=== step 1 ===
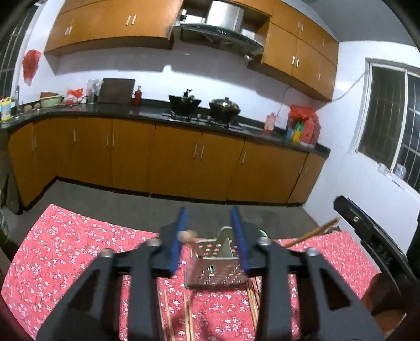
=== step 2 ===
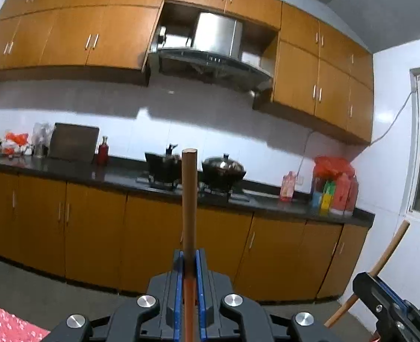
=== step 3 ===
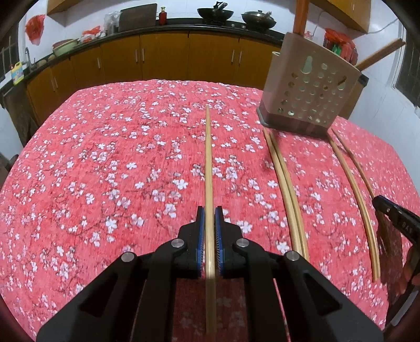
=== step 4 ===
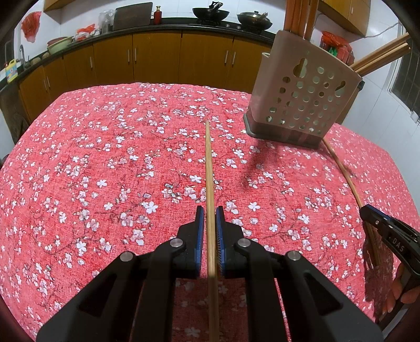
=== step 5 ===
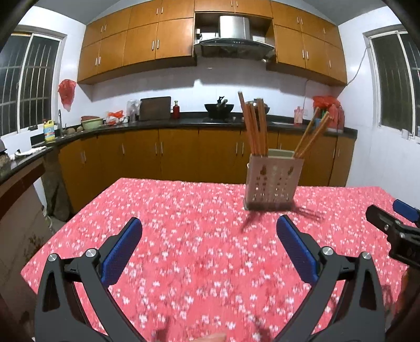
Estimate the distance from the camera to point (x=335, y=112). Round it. Along the camera's viewing axis, point (x=335, y=112) is 149 cm out.
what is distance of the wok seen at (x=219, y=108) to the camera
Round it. From the lens, the wok seen at (x=219, y=108) is about 154 cm away.
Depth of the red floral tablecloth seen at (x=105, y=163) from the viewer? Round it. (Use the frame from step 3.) The red floral tablecloth seen at (x=105, y=163) is at a depth of 15 cm.
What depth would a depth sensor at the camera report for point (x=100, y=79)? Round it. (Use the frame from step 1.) The range from the camera to point (x=100, y=79) is 132 cm.
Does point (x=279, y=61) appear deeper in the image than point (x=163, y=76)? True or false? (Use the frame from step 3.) False.
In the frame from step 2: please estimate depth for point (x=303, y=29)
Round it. The camera sees point (x=303, y=29) at a depth of 157 cm.
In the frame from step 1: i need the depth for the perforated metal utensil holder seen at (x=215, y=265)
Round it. The estimated depth of the perforated metal utensil holder seen at (x=215, y=265) from the camera is 22 cm.
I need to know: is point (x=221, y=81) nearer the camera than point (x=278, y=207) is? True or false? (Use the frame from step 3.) False.
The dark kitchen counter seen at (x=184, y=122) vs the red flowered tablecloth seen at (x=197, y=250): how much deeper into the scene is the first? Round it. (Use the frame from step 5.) Along the viewing axis, the dark kitchen counter seen at (x=184, y=122) lies beyond the red flowered tablecloth seen at (x=197, y=250) by 123 cm.
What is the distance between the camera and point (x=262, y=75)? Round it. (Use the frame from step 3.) Relative to the camera, point (x=262, y=75) sits at a depth of 115 cm.
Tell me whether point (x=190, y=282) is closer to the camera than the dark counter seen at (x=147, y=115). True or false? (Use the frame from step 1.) True.
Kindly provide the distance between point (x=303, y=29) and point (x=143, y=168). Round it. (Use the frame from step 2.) Point (x=143, y=168) lies at a distance from point (x=303, y=29) of about 181 cm.
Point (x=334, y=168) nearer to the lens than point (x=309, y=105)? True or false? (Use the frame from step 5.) True.
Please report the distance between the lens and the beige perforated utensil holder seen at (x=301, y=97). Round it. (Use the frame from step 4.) The picture puts the beige perforated utensil holder seen at (x=301, y=97) at a depth of 16 cm.
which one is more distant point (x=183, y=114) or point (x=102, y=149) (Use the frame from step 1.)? Of point (x=183, y=114) and point (x=102, y=149), the one sitting further away is point (x=183, y=114).
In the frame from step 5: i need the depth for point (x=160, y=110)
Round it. Along the camera's viewing axis, point (x=160, y=110) is 188 cm out.
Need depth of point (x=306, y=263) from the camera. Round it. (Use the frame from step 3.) The range from the camera to point (x=306, y=263) is 6 cm.
